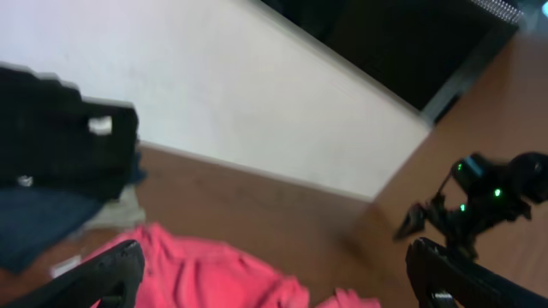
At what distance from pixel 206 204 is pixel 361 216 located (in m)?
0.577

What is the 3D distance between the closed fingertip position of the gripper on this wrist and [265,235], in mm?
503

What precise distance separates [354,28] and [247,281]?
0.643 meters

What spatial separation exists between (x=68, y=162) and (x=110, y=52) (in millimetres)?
255

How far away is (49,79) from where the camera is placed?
394 millimetres

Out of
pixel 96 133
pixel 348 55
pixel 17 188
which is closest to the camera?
pixel 17 188

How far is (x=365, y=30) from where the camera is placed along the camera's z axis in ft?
2.389

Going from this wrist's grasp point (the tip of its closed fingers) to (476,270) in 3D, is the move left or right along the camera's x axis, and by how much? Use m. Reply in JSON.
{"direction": "right", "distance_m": 0.053}

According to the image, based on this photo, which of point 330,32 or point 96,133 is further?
point 330,32

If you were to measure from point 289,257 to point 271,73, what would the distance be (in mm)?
403

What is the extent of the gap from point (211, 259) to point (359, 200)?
734 millimetres

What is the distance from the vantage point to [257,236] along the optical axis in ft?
1.854

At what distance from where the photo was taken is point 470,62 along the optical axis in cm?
90.3

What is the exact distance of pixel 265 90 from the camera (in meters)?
0.654

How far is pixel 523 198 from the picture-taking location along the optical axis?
42.9 centimetres

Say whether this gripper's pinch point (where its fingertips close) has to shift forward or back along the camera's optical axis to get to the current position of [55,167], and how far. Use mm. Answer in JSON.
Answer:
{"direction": "forward", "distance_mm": 224}

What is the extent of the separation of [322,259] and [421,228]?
223mm

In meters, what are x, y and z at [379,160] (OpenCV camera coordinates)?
(0.369, 0.021, 0.987)

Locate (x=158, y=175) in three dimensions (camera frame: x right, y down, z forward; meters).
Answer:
(-0.233, 0.042, 0.551)

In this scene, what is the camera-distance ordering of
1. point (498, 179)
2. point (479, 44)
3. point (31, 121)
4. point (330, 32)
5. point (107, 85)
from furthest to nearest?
point (479, 44)
point (330, 32)
point (107, 85)
point (498, 179)
point (31, 121)

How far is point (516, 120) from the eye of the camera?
78.5 cm

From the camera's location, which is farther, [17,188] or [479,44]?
[479,44]

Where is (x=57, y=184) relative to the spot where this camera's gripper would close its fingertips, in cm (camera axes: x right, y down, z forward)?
(-25.8, 0.2, 23.1)

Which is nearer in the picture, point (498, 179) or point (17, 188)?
point (17, 188)

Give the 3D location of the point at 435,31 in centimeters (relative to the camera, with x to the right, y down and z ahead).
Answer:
(47.0, -36.4, 81.2)

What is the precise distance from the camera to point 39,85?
37.4 centimetres

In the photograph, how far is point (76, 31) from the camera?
0.456 metres
